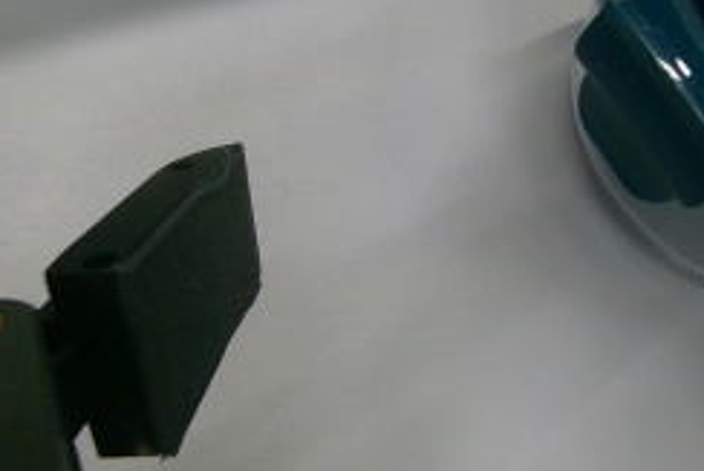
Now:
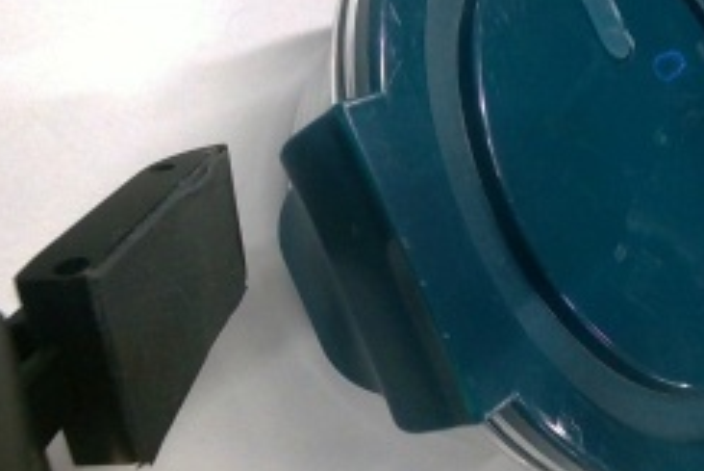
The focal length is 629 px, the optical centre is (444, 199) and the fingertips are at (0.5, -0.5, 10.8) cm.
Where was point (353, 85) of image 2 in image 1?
out of view
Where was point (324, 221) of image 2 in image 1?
[611, 82]
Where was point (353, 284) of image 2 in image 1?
[641, 117]
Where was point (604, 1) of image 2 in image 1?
out of view
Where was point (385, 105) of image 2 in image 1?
out of view
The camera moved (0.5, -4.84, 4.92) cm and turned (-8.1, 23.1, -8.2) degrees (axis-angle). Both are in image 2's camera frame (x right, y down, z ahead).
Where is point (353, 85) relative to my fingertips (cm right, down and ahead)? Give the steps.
In image 1: out of view, so can't triangulate
Estimated depth ≈ 9.3 cm
Right of the camera = (x - centre x) * depth / focal length = (353 - 444) * 9.3 / 629 = -1.3 cm
Down from the camera = (y - centre y) * depth / focal length = (85 - 199) * 9.3 / 629 = -1.7 cm
Offset = (right, down, depth) - fingertips = (-1.3, -1.7, 9.3) - (0.5, -0.5, 10.8) = (-1.8, -1.2, -1.5) cm
Would closing now pinch that exact spot? maybe
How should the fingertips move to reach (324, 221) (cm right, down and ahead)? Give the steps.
In image 1: (611, 82)
Lens distortion: small
Without the rotation = (611, 82) rotated by (8.1, -23.1, 8.2) degrees = (376, -2)
Disparity in y = -2 - 221 = -223 px
Pixels from centre = -2 - 199 = -201 px
Depth = (focal length * move down - pixels from centre * move ahead) / disparity = (629 * (-4.84) - (-201) * 4.92) / (-223) = (-3044.36 - (-988.92)) / (-223) = -2055.44 / (-223) = 9.2 cm
Right of the camera = (x - centre x) * depth / focal length = (324 - 444) * 9.2 / 629 = -1.8 cm
Down from the camera = (y - centre y) * depth / focal length = (221 - 199) * 9.2 / 629 = 0.3 cm
Offset = (right, down, depth) - fingertips = (-1.8, 0.3, 9.2) - (0.5, -0.5, 10.8) = (-2.3, 0.8, -1.6) cm
Would closing now pinch that exact spot? maybe
